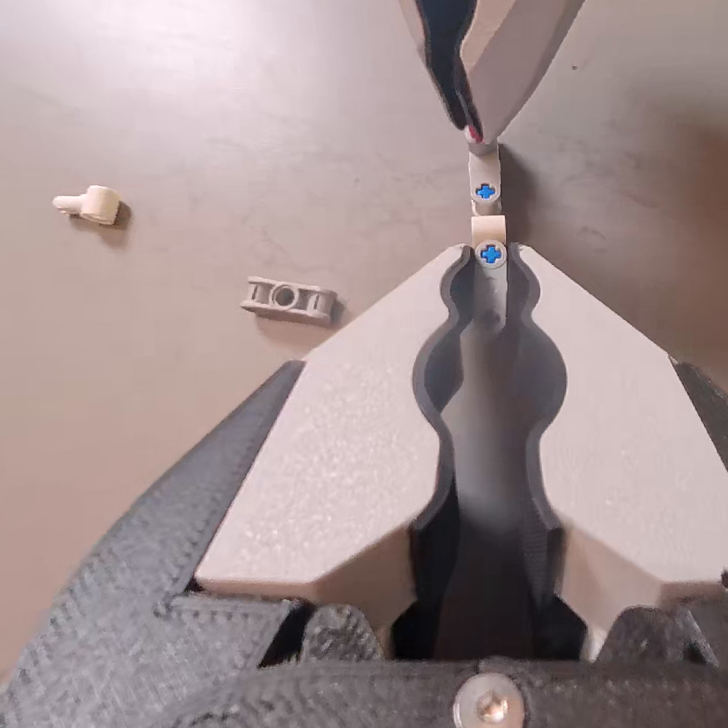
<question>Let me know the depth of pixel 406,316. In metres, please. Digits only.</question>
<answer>0.107</answer>
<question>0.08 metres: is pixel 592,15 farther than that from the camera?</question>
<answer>Yes</answer>
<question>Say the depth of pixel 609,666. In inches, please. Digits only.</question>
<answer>2.1</answer>
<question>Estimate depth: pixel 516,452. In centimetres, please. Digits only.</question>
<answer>13.9</answer>
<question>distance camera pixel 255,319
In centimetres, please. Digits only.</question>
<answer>16.3</answer>
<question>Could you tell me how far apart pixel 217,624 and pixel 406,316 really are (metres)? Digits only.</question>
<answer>0.057</answer>
